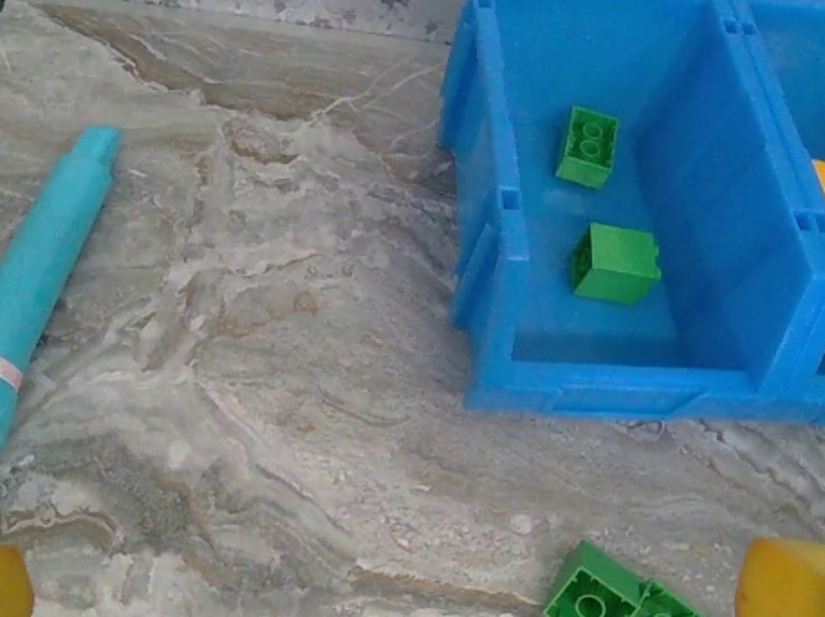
If the photo were flipped upside down, which of the green lego at (x=616, y=260) or the green brick at (x=596, y=590) would end up nearer the bottom edge?

The green lego.

To close the sideways distance to the green brick at (x=596, y=590), should the arm shift left or right as seen by the wrist camera?

Right.

